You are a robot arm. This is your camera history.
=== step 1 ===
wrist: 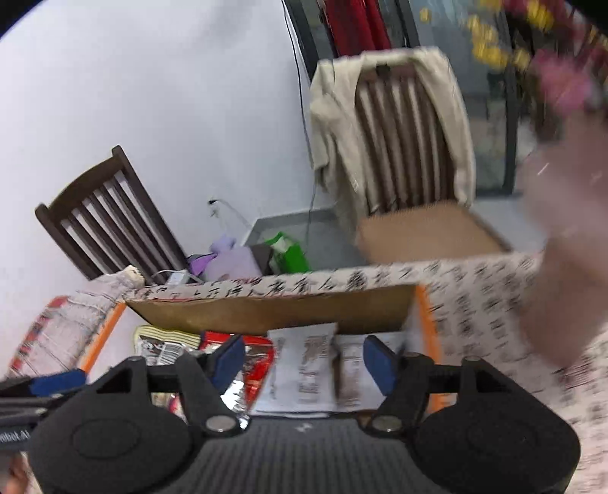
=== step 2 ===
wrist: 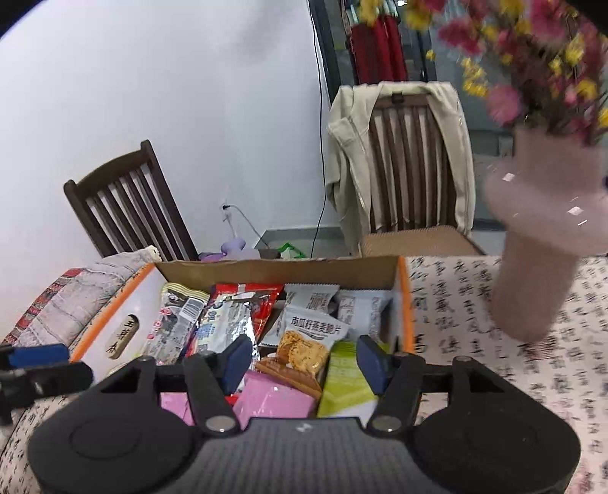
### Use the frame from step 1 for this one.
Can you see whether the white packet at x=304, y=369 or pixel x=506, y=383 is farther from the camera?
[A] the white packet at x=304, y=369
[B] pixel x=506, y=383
[A]

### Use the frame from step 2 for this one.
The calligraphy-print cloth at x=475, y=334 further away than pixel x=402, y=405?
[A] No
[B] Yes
[B]

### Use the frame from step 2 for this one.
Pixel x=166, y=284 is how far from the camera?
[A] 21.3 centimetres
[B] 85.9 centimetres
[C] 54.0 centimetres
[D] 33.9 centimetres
[D]

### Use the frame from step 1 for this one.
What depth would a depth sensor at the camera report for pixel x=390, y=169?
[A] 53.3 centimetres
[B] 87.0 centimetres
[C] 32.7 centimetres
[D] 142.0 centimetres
[B]

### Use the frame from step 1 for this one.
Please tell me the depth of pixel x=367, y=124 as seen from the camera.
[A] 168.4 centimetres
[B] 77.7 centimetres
[B]

